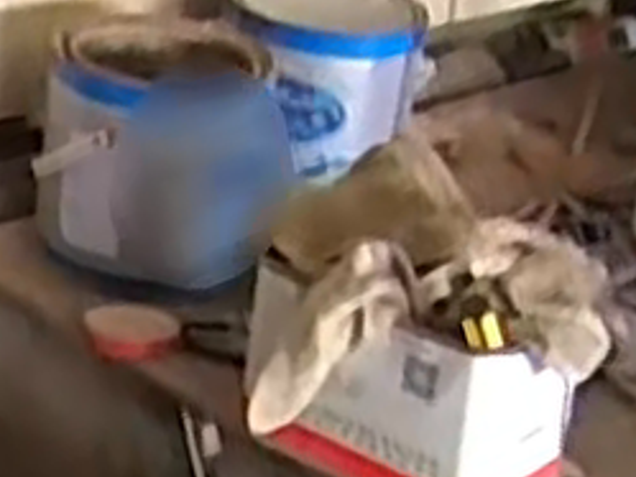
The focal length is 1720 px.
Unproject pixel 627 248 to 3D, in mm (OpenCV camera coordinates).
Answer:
(237, 8, 1363)

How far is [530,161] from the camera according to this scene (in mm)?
1572

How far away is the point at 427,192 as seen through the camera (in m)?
0.994

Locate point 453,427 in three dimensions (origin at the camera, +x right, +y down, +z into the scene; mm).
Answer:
(71, 100, 927)

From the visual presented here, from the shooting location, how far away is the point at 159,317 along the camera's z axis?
1154 millimetres

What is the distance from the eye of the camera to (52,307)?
3.696 feet

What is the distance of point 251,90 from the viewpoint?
4.015 ft

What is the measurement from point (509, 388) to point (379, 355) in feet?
0.236

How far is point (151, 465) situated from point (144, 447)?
0.012m

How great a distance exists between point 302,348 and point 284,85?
1.349 ft

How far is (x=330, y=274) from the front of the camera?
947mm

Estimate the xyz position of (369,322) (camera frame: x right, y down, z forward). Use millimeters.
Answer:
(27, 46, 942)

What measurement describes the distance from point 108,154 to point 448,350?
1.124 feet

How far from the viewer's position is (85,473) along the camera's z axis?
3.812 ft

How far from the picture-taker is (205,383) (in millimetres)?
1049

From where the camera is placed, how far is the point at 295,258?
3.234 ft
